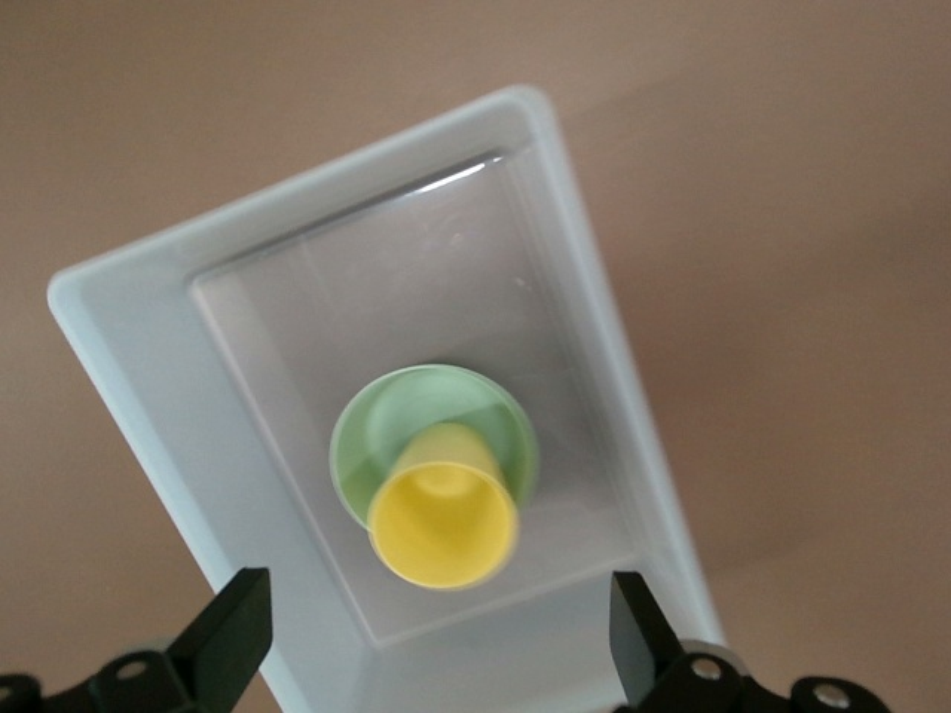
gripper has to go right for the bowl at (384, 424)? -> no
By how much, and which way, is the cup at (443, 523) off to the side of the gripper? Give it in cm. Leave out the unit. Positive means left. -> 1.2
Question for the scene: gripper goes 10 cm ahead in its facing direction — is the bowl at (384, 424) still beyond it? -> yes
So how far away from us is the cup at (443, 523) in this picture? Give it in cm. Leave out the unit. -> 34.8
